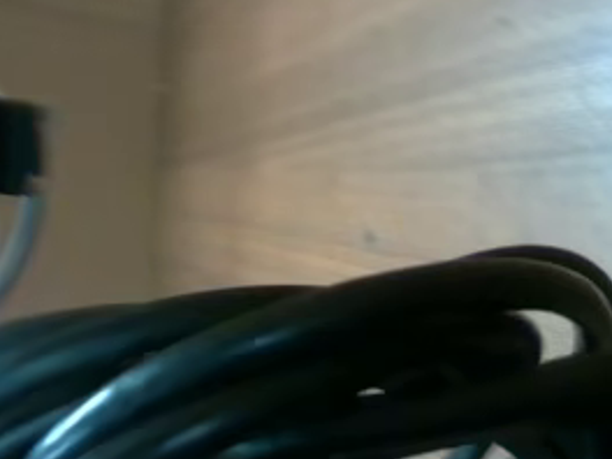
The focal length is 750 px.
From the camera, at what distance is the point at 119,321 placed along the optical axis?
9.9 centimetres

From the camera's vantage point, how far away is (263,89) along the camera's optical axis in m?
0.643

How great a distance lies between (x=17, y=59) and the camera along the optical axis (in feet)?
2.850

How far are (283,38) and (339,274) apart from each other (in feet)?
0.676

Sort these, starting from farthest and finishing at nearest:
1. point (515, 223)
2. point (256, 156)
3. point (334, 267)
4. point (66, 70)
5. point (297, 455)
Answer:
point (66, 70) > point (256, 156) > point (334, 267) > point (515, 223) > point (297, 455)

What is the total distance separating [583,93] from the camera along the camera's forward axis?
1.016ft

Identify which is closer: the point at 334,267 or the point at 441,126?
the point at 441,126

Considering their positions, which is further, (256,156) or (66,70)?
(66,70)

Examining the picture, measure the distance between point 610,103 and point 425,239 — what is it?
154 mm

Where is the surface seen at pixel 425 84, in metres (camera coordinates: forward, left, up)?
(0.422, -0.068, 0.083)

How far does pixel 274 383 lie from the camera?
0.088m

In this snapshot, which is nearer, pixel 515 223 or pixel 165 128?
pixel 515 223

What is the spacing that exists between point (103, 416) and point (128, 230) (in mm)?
853

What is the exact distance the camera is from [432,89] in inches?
16.33

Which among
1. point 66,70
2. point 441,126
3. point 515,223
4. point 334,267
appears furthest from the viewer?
point 66,70

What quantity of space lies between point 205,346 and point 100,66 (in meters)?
0.862

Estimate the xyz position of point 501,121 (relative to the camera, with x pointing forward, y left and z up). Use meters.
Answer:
(0.361, -0.097, 0.053)

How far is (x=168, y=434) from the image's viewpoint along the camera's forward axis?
0.088 m

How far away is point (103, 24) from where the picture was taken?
89.8cm

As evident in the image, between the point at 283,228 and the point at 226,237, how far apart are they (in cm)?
13.0

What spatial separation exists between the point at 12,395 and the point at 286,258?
50.2cm

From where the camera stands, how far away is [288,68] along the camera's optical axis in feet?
1.960

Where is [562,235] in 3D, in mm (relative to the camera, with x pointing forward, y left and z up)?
(323, -114, -3)
